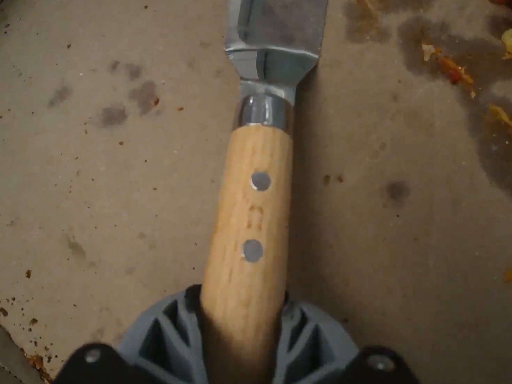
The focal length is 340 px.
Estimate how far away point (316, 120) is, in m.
0.14
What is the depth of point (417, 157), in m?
0.14
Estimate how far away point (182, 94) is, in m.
0.15
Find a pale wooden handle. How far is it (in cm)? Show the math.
Position in the image: (244, 292)
Endpoints: (201, 294), (282, 305)
Size in the image = sqrt((282 - 201)^2 + (305 - 294)^2) = 82 px
Physical size ≈ 2.5 cm
Distance from the camera = focal length * physical size / size in the image = 340 * 2.5 / 82 = 10.4 cm
